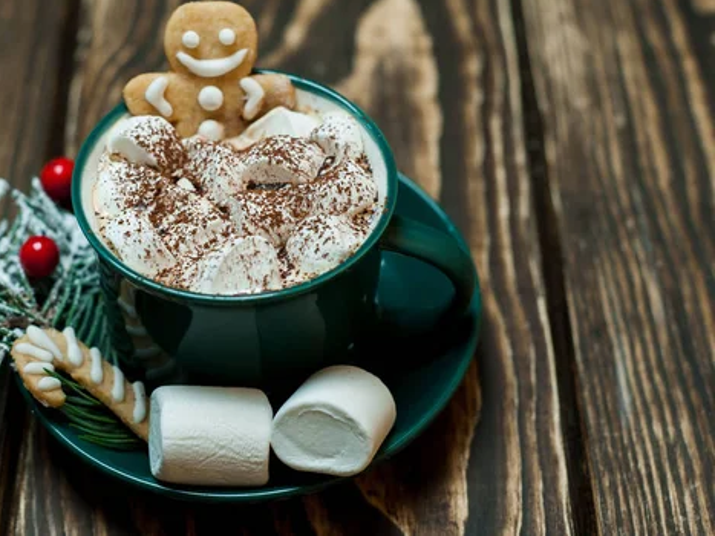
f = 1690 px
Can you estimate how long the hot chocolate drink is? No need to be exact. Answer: 3 inches.
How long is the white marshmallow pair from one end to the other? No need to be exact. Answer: 3 inches.
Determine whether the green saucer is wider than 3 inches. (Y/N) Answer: Y.
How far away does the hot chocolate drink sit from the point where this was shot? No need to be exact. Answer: 19 inches.
